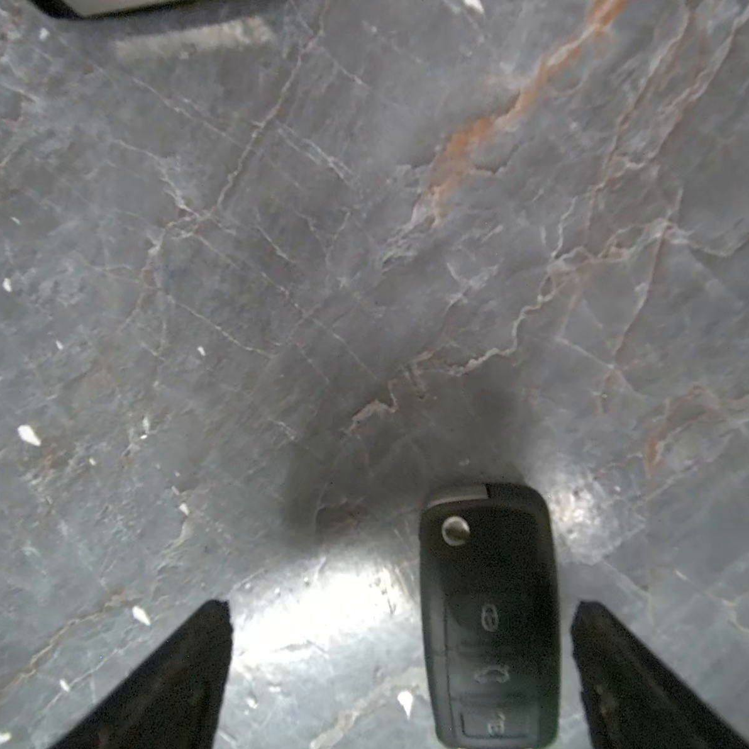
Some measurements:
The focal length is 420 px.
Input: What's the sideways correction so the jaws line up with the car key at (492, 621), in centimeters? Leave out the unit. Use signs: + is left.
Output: -2
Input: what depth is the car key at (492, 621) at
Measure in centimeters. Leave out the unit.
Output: 10
